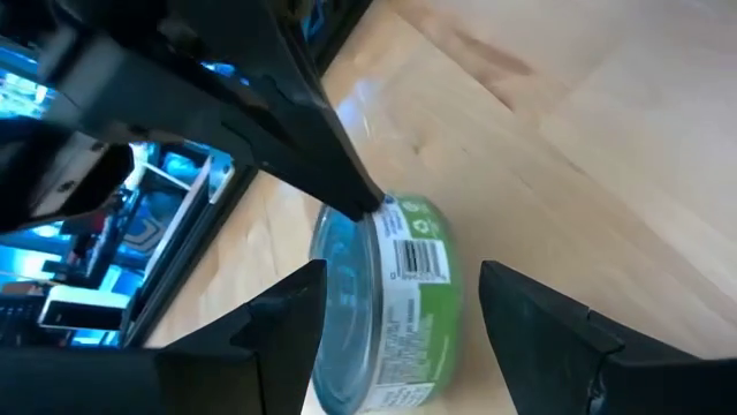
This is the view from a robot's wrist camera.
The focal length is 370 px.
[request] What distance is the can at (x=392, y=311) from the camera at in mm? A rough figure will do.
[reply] 107 millimetres
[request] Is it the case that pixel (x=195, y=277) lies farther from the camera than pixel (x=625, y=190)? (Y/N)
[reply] Y
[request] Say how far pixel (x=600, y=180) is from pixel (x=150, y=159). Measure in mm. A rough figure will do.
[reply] 2079 millimetres
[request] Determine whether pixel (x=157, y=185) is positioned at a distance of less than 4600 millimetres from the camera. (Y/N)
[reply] Y
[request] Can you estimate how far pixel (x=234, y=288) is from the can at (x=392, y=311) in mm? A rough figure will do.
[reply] 245 millimetres
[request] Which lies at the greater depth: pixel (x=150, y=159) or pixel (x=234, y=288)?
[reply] pixel (x=150, y=159)
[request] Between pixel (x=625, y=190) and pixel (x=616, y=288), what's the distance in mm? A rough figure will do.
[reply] 30 millimetres
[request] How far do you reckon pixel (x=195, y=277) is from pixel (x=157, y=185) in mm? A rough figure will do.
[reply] 1713 millimetres
